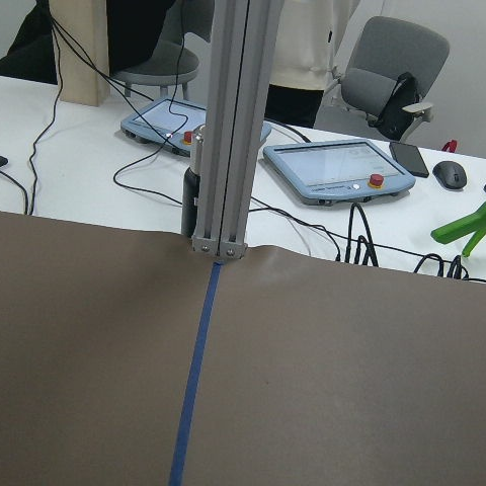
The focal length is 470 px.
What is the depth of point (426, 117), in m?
2.087
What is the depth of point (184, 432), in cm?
41.9
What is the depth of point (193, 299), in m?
0.550
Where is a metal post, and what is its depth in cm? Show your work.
Pixel: (226, 133)
Edge pixels: (205, 123), (259, 130)
Span in pixels = √((259 - 205)² + (130 - 123)²) = 54 px
Physical span ≈ 6.0 cm
Depth = focal length · physical span / span in pixels = 470 · 6.0 / 54 = 52.2 cm
